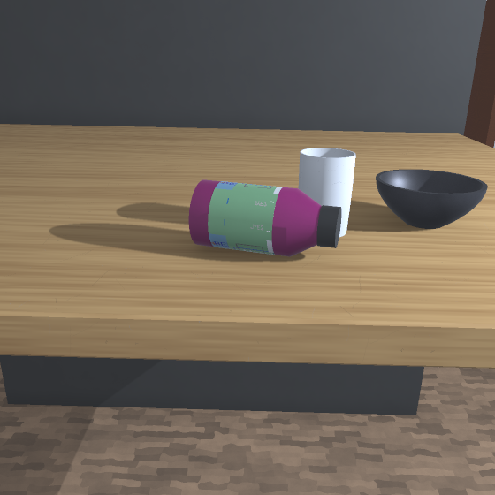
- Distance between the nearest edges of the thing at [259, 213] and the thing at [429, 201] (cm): 7.4 centimetres
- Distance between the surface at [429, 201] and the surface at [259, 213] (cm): 15.0 centimetres
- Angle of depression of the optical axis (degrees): 21 deg
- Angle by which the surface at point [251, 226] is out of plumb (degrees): 4 deg
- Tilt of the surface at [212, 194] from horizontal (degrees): 39 deg
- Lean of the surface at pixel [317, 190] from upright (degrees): 1 deg
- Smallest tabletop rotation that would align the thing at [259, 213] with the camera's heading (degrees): 73 deg
